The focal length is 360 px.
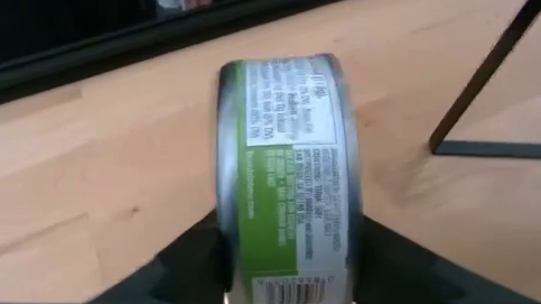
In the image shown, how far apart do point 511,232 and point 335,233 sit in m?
0.179

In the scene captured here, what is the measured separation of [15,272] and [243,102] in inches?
6.92

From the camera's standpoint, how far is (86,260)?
0.188m

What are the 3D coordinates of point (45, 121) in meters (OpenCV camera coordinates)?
(-0.156, -0.021, 0.240)

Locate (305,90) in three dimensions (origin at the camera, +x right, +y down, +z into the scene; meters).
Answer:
(0.009, -0.016, 0.095)

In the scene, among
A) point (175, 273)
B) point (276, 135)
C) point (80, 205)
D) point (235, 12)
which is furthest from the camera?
point (235, 12)

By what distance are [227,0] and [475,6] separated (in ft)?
0.741

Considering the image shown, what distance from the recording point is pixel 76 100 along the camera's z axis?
0.829 feet

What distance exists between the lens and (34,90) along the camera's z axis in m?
0.252

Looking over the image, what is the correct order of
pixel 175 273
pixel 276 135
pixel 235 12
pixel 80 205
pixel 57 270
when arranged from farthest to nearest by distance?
pixel 235 12 → pixel 80 205 → pixel 57 270 → pixel 276 135 → pixel 175 273

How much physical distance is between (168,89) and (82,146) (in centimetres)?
7.2

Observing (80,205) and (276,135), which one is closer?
(276,135)

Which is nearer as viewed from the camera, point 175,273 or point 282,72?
point 175,273

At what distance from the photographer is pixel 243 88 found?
3.77 inches

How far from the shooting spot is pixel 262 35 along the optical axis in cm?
30.8

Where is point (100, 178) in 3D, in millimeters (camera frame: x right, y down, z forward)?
(-106, 17, 217)

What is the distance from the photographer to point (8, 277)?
0.591 ft

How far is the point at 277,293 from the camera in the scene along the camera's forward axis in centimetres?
8.9

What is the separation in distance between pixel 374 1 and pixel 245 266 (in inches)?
12.71

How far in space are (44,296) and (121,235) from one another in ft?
0.158

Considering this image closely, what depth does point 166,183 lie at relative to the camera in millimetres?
218

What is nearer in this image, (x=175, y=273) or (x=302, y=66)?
(x=175, y=273)

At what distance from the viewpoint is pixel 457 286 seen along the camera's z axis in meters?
0.062
